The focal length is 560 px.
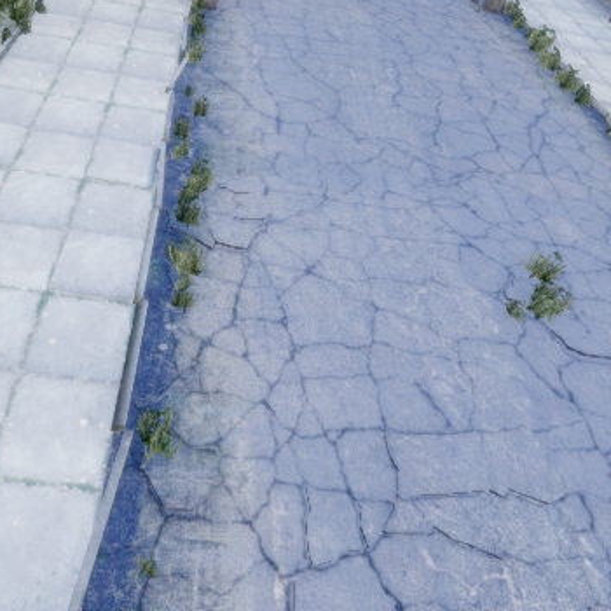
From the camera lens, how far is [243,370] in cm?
608

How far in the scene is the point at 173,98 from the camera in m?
8.73

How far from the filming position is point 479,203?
9.24m

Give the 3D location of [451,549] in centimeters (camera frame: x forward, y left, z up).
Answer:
(566, -119, -205)

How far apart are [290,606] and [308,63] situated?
370 inches

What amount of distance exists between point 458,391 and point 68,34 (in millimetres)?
8919

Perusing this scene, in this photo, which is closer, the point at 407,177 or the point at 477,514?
the point at 477,514

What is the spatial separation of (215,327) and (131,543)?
2.31m

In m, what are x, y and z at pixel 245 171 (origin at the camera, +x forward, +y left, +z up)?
(8.16, 0.92, 2.02)

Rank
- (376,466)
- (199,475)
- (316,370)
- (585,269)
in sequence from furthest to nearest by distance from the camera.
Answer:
(585,269) > (316,370) > (376,466) > (199,475)

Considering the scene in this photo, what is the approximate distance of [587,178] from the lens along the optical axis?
34.8ft

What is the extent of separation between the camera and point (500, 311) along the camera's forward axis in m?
7.79

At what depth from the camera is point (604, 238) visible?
9.52 m

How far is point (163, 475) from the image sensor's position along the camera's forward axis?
5094 mm

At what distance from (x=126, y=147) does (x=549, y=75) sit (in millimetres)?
10397

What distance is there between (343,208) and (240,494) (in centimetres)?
440

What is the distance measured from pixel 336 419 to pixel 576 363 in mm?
3293

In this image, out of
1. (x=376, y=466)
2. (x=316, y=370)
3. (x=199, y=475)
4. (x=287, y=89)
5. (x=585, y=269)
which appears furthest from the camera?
(x=287, y=89)

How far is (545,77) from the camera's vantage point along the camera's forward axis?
13.2 meters

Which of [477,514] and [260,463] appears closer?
[260,463]

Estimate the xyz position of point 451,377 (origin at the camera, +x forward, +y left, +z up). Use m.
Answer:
(6.87, -1.54, -0.73)

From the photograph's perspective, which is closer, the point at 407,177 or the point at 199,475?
the point at 199,475

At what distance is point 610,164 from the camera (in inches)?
440
